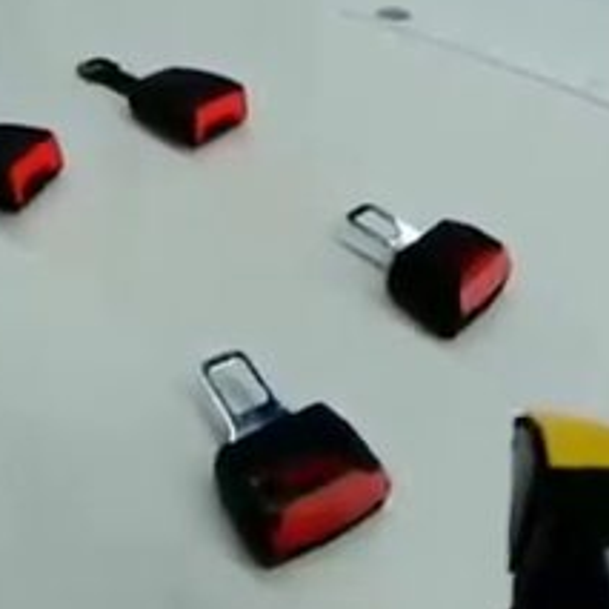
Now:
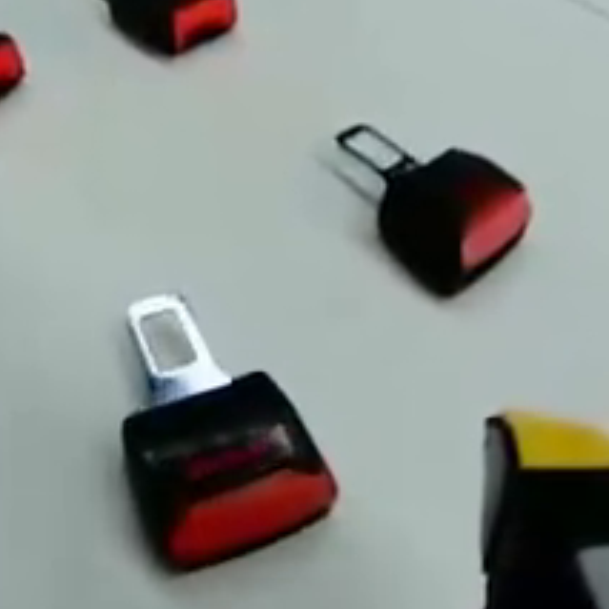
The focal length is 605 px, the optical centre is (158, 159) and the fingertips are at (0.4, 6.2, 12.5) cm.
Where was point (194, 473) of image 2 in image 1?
[281, 485]
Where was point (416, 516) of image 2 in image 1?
[449, 509]
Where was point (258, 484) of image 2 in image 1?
[329, 488]
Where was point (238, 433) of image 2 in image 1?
[309, 451]
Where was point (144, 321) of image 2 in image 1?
[212, 374]
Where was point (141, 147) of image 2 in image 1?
[178, 229]
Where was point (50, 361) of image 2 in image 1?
[128, 412]
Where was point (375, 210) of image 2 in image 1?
[385, 274]
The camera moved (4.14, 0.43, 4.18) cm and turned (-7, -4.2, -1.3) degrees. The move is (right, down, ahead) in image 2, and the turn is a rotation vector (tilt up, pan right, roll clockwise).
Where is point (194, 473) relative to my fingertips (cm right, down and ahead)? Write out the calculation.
Same point in image 1: (281, 485)
Lens distortion: too large to triangulate
Estimated depth ≈ 13.7 cm
Right of the camera ≈ 0.9 cm
Down from the camera ≈ 7.9 cm
From the fingertips = (right, down, depth) − fingertips = (0.9, 7.9, 13.7) − (0.4, 6.2, 12.5) = (0.5, 1.7, 1.2) cm
Between the fingers? maybe
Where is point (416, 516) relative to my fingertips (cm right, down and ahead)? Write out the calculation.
Same point in image 1: (449, 509)
Lens distortion: too large to triangulate
Estimated depth ≈ 14.2 cm
Right of the camera ≈ 7.5 cm
Down from the camera ≈ 10.4 cm
From the fingertips = (right, down, depth) − fingertips = (7.5, 10.4, 14.2) − (0.4, 6.2, 12.5) = (7.1, 4.2, 1.7) cm
Between the fingers? no
